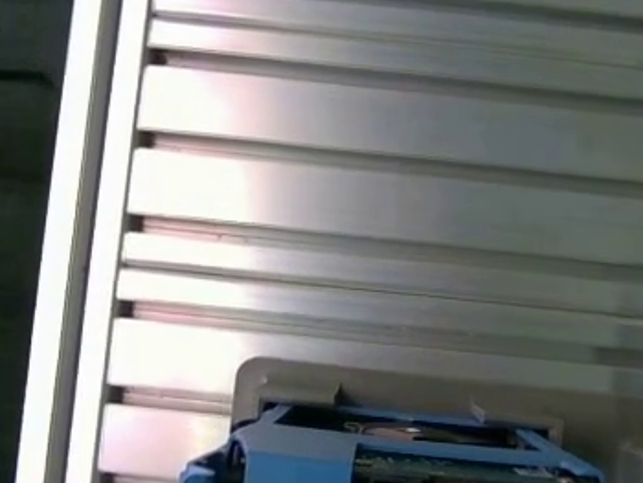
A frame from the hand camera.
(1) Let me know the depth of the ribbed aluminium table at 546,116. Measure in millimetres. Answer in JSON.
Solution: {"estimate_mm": 338}
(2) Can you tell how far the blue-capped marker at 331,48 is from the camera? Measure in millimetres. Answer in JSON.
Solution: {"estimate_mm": null}
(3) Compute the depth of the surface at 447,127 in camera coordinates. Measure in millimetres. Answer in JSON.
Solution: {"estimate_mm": 341}
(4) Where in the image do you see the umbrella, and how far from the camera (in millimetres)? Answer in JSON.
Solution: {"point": null, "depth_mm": null}
